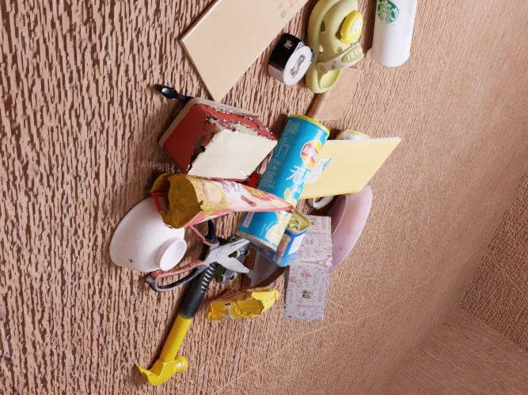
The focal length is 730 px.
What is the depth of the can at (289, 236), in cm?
124.6
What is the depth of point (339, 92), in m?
1.233
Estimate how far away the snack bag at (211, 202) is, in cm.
101.9
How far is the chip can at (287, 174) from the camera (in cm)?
114.5
